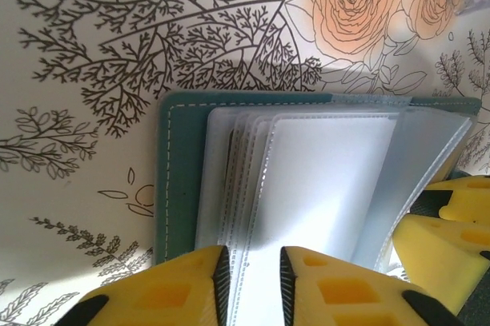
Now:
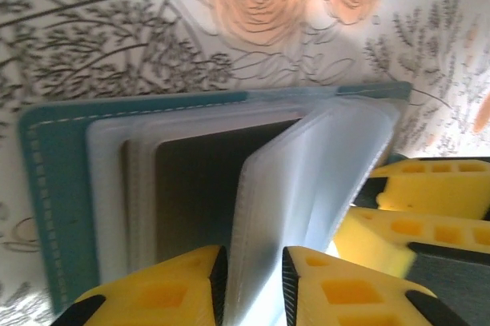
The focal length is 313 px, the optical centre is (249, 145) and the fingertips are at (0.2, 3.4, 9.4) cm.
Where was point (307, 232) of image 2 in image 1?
[364, 234]
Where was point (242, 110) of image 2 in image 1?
[327, 111]
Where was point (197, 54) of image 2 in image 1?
[295, 57]
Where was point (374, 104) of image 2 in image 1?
[444, 115]
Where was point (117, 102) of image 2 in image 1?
[232, 94]
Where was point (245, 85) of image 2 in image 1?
[329, 88]
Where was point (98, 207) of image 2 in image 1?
[203, 184]
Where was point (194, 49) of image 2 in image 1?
[294, 53]
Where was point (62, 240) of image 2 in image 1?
[172, 209]
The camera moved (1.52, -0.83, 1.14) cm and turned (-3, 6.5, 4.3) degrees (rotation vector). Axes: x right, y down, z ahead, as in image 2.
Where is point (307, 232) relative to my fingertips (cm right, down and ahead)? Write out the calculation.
In image 1: (364, 234)
Lens distortion: small
With the camera's turn undone = (364, 234) rotated by (3, -6.5, -4.3) degrees = (329, 207)
Shift in y = 207 − 232 = -25 px
Pixels from centre = 207 − 145 = 62 px
Depth = (focal length × move down − pixels from centre × move ahead) / shift = (313 × (-0.83) − 62 × 1.14) / (-25) = (-259.79 − 70.68) / (-25) = -330.47 / (-25) = 13.2 cm
Right of the camera = (x − centre x) × depth / focal length = (307 − 249) × 13.2 / 313 = 2.4 cm
Down from the camera = (y − centre y) × depth / focal length = (232 − 145) × 13.2 / 313 = 3.7 cm
From the fingertips = (right, down, depth) − fingertips = (2.4, 3.7, 13.2) − (0.2, 3.4, 9.4) = (2.2, 0.3, 3.8) cm
Is that point where the fingertips would close? no
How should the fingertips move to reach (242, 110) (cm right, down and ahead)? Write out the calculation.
In image 1: (327, 111)
Lens distortion: small
With the camera's turn undone = (327, 111) rotated by (3, -6.5, -4.3) degrees = (287, 91)
Shift in x = 287 − 242 = 45 px
Pixels from centre = 287 − 249 = 38 px
Depth = (focal length × move right − pixels from centre × move ahead) / shift = (313 × 1.52 − 38 × 1.14) / 45 = (475.76 − 43.32) / 45 = 432.44 / 45 = 9.6 cm
Right of the camera = (x − centre x) × depth / focal length = (242 − 249) × 9.6 / 313 = -0.2 cm
Down from the camera = (y − centre y) × depth / focal length = (110 − 145) × 9.6 / 313 = -1.1 cm
From the fingertips = (right, down, depth) − fingertips = (-0.2, -1.1, 9.6) − (0.2, 3.4, 9.4) = (-0.4, -4.5, 0.2) cm
Is that point where the fingertips would close? no
